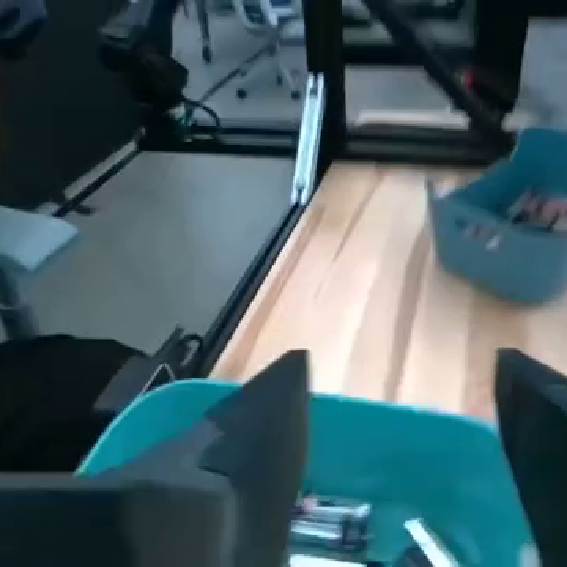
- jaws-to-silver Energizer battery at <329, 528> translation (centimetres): left: 2.1; down: 16.2; forward: 11.3
